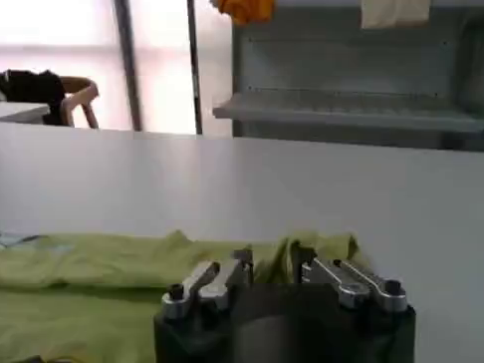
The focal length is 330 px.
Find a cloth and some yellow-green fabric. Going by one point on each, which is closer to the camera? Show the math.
Cloth: at (388, 11), depth ≈ 95.7 cm
Yellow-green fabric: at (55, 298), depth ≈ 24.8 cm
Compare the depths: 24.8 < 95.7
Closer: yellow-green fabric
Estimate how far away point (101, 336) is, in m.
0.210
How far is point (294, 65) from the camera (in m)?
1.415
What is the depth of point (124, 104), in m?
1.933
